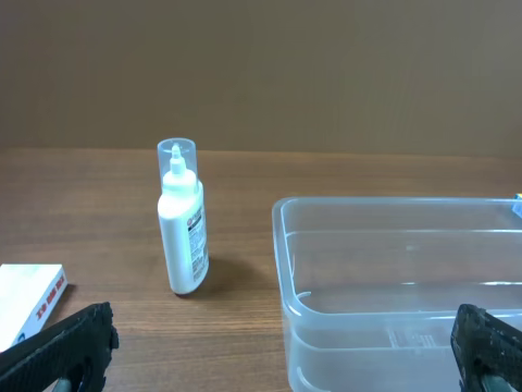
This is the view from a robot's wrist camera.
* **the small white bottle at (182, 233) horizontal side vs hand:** left
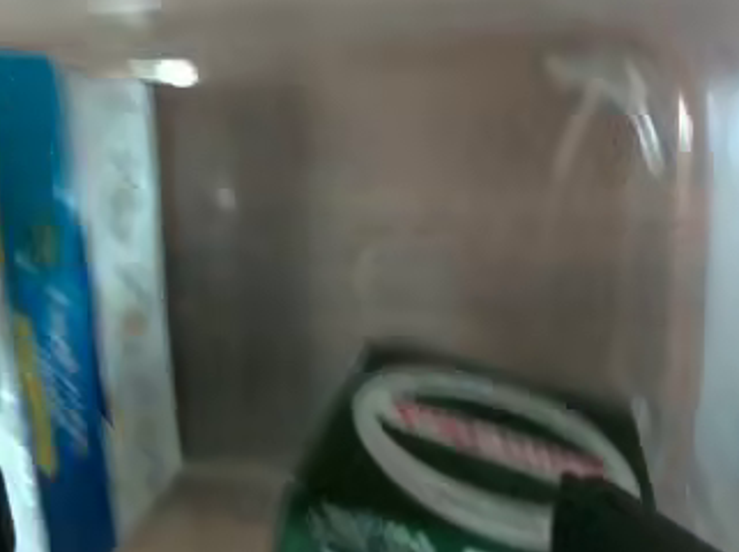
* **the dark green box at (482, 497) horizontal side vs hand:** right
